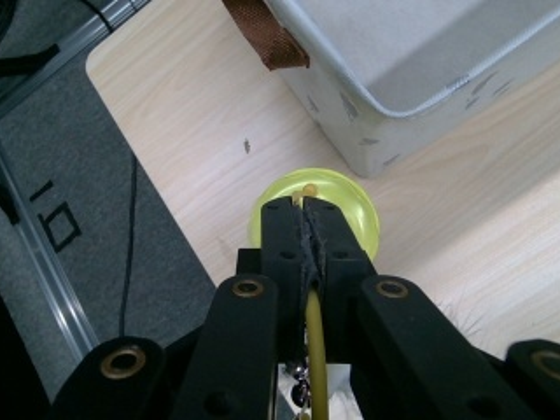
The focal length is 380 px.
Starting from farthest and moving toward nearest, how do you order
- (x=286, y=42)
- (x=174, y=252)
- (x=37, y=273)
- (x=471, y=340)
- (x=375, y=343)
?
1. (x=37, y=273)
2. (x=174, y=252)
3. (x=471, y=340)
4. (x=286, y=42)
5. (x=375, y=343)

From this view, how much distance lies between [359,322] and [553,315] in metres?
0.357

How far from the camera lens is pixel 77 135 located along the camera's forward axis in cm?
115.9

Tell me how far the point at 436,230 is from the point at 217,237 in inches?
8.64

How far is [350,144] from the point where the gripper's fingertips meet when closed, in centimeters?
20.2

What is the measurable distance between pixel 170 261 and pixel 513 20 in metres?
0.941

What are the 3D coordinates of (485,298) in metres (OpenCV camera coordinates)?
(0.189, 0.081, 0.356)

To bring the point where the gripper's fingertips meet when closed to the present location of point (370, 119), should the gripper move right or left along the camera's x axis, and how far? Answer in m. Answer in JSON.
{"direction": "right", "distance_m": 0.045}

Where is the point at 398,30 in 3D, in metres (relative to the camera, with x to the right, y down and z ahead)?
(0.118, -0.180, 0.383)

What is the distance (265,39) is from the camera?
254 millimetres

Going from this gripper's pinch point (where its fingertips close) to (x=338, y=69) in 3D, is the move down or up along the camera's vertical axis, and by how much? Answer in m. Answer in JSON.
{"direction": "up", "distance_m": 0.079}

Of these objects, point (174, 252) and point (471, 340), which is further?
point (174, 252)

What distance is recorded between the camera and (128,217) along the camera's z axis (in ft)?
3.621

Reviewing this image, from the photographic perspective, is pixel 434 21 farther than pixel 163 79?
No

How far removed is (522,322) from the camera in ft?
1.148

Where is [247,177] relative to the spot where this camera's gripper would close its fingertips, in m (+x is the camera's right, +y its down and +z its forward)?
(-0.040, -0.041, 0.292)

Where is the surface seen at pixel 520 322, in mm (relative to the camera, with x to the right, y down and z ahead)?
(217, 102, 350)

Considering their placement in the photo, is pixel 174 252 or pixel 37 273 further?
pixel 37 273

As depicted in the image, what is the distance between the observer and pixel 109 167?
1129mm

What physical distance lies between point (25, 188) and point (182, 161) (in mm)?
1041

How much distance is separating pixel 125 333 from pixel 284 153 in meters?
0.917

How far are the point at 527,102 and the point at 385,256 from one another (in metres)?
0.195

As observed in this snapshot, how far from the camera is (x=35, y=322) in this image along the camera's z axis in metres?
1.122

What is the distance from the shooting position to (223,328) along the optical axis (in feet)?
0.208

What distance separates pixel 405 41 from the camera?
0.381 meters

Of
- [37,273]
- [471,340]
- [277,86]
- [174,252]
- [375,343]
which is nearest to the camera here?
[375,343]

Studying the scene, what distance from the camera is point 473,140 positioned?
36.9 centimetres
